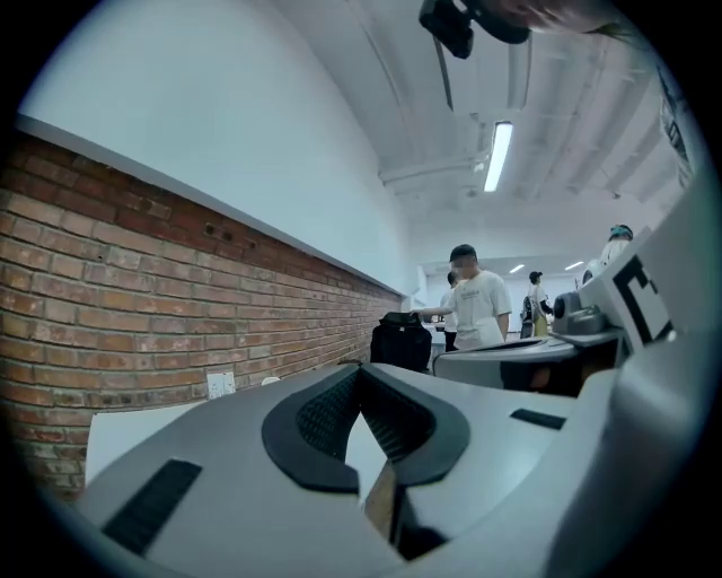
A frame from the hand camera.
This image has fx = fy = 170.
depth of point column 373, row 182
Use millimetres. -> 1702
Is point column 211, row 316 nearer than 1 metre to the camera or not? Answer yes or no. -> yes
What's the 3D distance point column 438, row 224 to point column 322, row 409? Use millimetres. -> 3702
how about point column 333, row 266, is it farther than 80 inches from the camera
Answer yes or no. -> no
